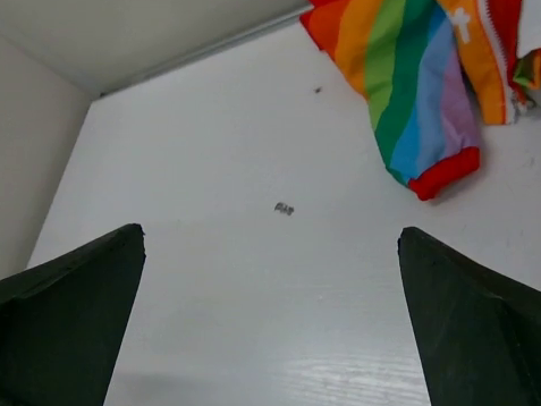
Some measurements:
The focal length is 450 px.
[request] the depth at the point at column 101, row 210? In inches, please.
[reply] Around 29.7 in.
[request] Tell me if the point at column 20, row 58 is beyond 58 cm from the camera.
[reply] Yes.
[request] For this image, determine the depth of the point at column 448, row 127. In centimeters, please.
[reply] Around 39.8 cm.
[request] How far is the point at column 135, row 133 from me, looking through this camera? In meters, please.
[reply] Around 0.801 m.
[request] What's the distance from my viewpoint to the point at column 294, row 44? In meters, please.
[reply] Around 0.646 m.
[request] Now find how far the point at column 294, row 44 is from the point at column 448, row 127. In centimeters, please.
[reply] Around 32.4 cm.
